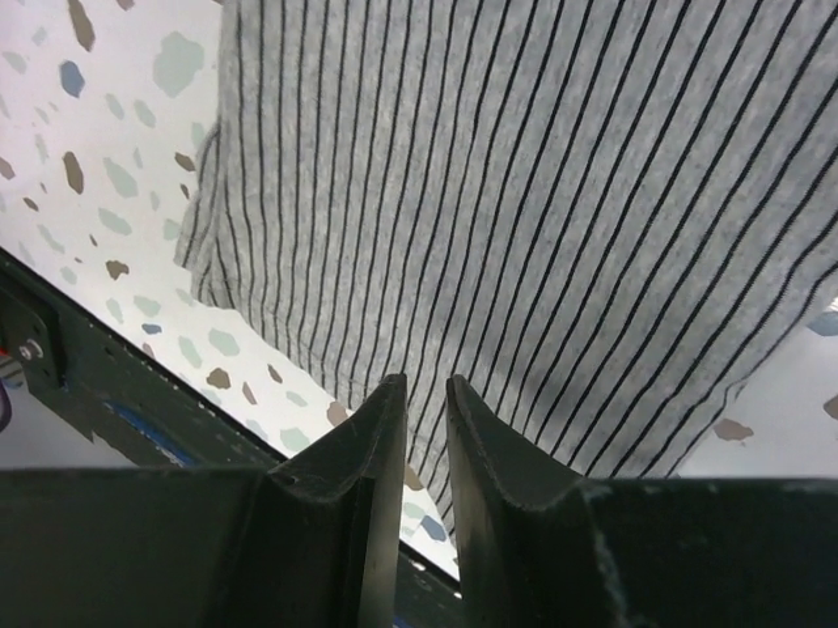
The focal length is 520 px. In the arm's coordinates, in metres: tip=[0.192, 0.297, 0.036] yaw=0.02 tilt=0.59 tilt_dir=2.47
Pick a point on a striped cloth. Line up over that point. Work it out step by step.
Striped cloth: pixel (563, 203)
Where the gripper would land: (464, 339)
Gap right in the image ~ 0.028 m
Gap up in the image ~ 0.050 m
Image right, in the arm's axes = (cos(yaw), sin(yaw)) = (cos(0.02), sin(0.02)) = (1.000, 0.020)
Image up, in the arm's axes = (-sin(yaw), cos(yaw)) = (-0.020, 1.000)
Move = gap right * image right + gap up * image up = 0.028 * (1.000, 0.020) + 0.050 * (-0.020, 1.000) = (0.027, 0.051) m
Goal = tip + move = (0.192, 0.297) + (0.027, 0.051) = (0.219, 0.348) m
Length of the move = sqrt(0.027**2 + 0.051**2) = 0.058 m
Lined up before the move (within 0.02 m)? 0.058 >= 0.02, so no
